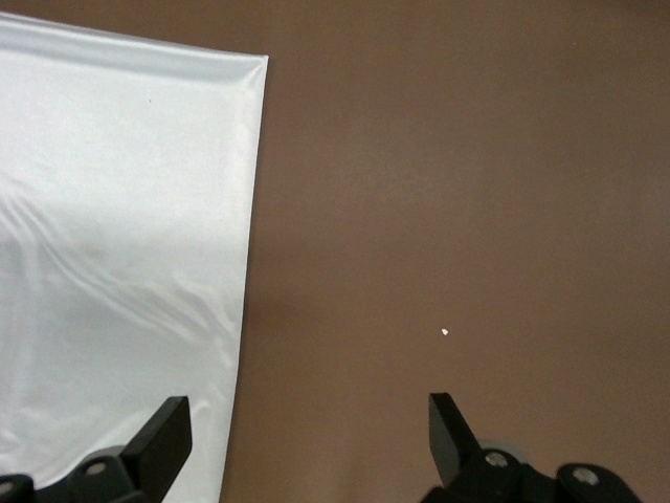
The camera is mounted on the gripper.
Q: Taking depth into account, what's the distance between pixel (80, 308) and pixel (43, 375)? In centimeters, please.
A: Approximately 11.2 cm
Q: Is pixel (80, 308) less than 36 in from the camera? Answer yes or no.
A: Yes
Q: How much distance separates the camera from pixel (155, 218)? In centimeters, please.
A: Approximately 55.7 cm
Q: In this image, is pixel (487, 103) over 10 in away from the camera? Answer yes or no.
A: Yes
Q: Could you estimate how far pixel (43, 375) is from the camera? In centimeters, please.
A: Approximately 56.9 cm
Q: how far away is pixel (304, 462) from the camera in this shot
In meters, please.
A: Approximately 0.620 m
